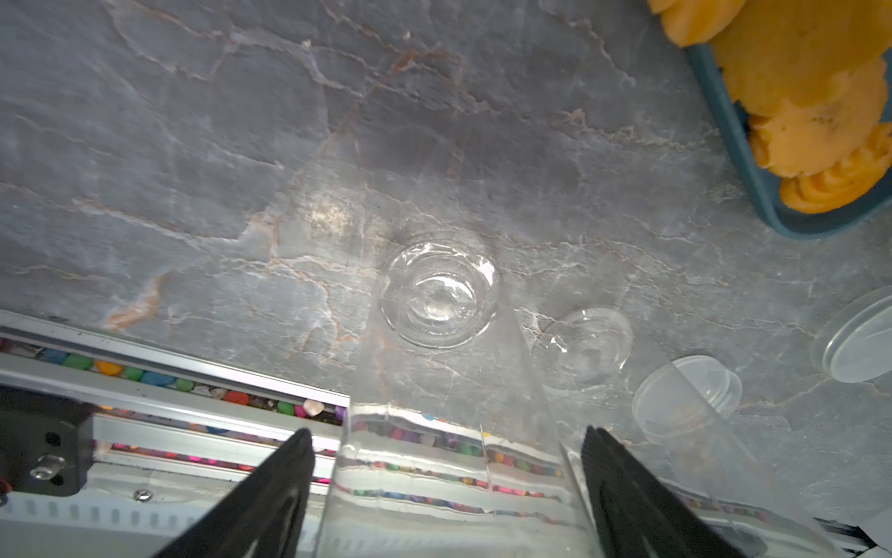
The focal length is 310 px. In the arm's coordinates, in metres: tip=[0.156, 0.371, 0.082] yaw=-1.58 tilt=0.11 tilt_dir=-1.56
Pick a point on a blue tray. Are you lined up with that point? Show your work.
Blue tray: at (797, 225)
Going straight down, the gripper lands at: (434, 309)
Offset right in the image: about 0.169 m
Offset up in the image: about 0.042 m
Image right, in the arm's axes = (cos(yaw), sin(yaw)) = (cos(-1.58), sin(-1.58)) = (-0.009, -1.000)
Image up, in the arm's axes = (-sin(yaw), cos(yaw)) = (1.000, -0.009)
Move = offset right * image right + offset up * image up = 0.169 * (-0.009, -1.000) + 0.042 * (1.000, -0.009) = (0.040, -0.169) m
New position = tip + move = (0.156, 0.371) + (0.040, -0.169) = (0.196, 0.202) m
Length of the move = sqrt(0.040^2 + (-0.169)^2) = 0.174 m
Lined up (within 0.02 m)? 0.174 >= 0.02, so no
